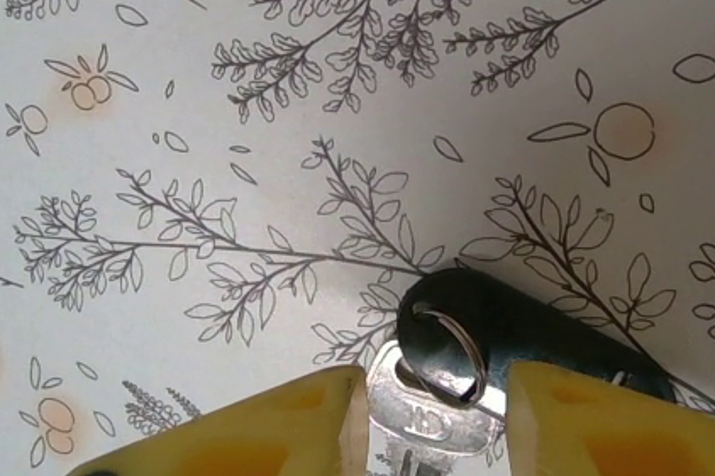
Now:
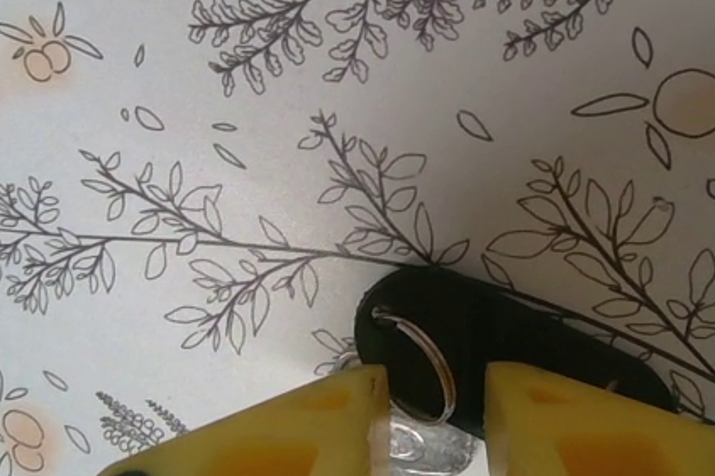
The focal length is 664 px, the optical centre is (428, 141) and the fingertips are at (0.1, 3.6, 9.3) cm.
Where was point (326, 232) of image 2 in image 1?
[324, 239]
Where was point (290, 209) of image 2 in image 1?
[294, 219]
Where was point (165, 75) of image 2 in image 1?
[190, 105]
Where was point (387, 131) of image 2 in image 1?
[375, 153]
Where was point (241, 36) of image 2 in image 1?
[255, 73]
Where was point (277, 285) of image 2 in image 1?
[281, 285]
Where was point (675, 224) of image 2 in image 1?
[614, 232]
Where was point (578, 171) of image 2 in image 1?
[534, 187]
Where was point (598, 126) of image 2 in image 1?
[550, 149]
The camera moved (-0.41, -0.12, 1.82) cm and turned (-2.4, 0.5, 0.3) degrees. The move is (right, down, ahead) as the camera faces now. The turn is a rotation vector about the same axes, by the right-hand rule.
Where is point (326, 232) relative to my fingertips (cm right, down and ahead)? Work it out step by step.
Same point in image 1: (324, 239)
Lens distortion: small
With the camera's turn undone = (324, 239) rotated by (2.4, -0.5, -0.3) degrees = (319, 211)
Disparity in y = 211 - 232 = -21 px
Pixels from centre = 211 - 141 = 70 px
Depth = (focal length * move down - pixels from centre * move ahead) / disparity = (664 * (-0.12) - 70 * 1.82) / (-21) = (-79.68 - 127.4) / (-21) = -207.08 / (-21) = 9.9 cm
Right of the camera = (x - centre x) * depth / focal length = (326 - 428) * 9.9 / 664 = -1.5 cm
Down from the camera = (y - centre y) * depth / focal length = (232 - 141) * 9.9 / 664 = 1.4 cm
Offset = (right, down, depth) - fingertips = (-1.5, 1.4, 9.9) - (0.1, 3.6, 9.3) = (-1.6, -2.2, 0.6) cm
Would closing now pinch that exact spot? maybe
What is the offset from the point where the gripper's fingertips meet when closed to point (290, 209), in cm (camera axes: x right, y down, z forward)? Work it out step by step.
Same point in image 1: (294, 219)
Lens distortion: small
With the camera's turn undone = (294, 219) rotated by (2.4, -0.5, -0.3) degrees = (289, 192)
Disparity in y = 192 - 209 = -17 px
Pixels from centre = 192 - 141 = 51 px
Depth = (focal length * move down - pixels from centre * move ahead) / disparity = (664 * (-0.12) - 51 * 1.82) / (-17) = (-79.68 - 92.82) / (-17) = -172.5 / (-17) = 10.1 cm
Right of the camera = (x - centre x) * depth / focal length = (290 - 428) * 10.1 / 664 = -2.1 cm
Down from the camera = (y - centre y) * depth / focal length = (209 - 141) * 10.1 / 664 = 1.0 cm
Offset = (right, down, depth) - fingertips = (-2.1, 1.0, 10.1) - (0.1, 3.6, 9.3) = (-2.2, -2.6, 0.8) cm
Would closing now pinch that exact spot? no
